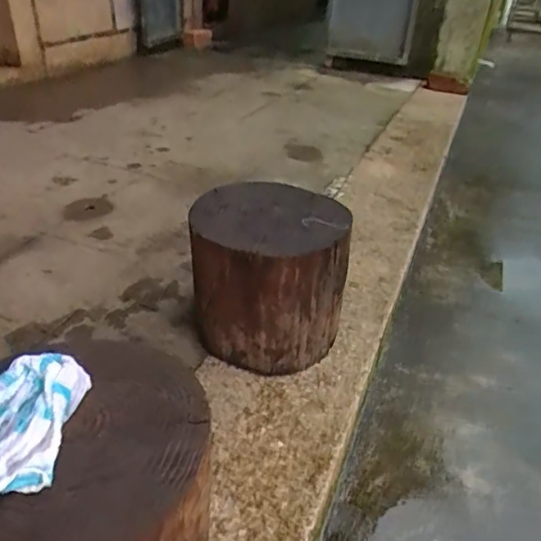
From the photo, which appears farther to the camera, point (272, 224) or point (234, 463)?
point (272, 224)

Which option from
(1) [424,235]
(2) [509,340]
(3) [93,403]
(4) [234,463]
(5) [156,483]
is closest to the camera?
(5) [156,483]

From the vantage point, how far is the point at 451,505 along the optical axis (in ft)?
2.670

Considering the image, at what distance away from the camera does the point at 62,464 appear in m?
0.436

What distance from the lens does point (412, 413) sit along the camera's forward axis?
95.6 centimetres

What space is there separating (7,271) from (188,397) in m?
0.827

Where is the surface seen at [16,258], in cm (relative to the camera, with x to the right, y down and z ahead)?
(-59.8, -2.8, 119.2)

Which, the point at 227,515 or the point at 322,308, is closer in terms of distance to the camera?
the point at 227,515

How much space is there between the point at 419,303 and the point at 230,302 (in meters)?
0.622

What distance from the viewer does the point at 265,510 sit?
67.1cm

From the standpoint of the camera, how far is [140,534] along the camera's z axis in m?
0.393

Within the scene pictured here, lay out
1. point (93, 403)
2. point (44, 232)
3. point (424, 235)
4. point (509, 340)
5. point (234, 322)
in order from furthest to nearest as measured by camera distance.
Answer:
1. point (424, 235)
2. point (44, 232)
3. point (509, 340)
4. point (234, 322)
5. point (93, 403)

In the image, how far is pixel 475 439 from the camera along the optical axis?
91.2 cm

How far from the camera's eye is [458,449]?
89.5 centimetres

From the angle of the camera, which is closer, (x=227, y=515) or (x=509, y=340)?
(x=227, y=515)

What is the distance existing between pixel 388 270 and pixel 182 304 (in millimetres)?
481

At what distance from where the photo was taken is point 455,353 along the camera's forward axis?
1.092m

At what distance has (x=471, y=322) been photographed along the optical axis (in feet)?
3.806

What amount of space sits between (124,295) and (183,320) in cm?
17.8

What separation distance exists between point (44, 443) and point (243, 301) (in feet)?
1.392

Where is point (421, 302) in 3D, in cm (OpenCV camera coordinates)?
(37.9, 8.1, 126.9)

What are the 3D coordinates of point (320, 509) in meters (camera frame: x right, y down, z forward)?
(0.068, 0.323, 0.684)

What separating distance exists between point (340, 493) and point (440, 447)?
0.218m
